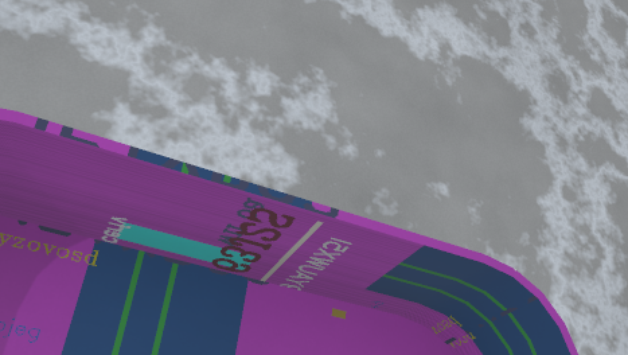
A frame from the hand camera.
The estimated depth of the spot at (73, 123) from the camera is 23.4 centimeters.
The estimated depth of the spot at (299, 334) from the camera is 22.6 centimeters.
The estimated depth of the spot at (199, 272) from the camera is 22.3 centimeters.
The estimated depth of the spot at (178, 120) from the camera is 24.9 centimeters.
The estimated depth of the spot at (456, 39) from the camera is 32.6 centimeters.
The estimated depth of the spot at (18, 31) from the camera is 24.1 centimeters.
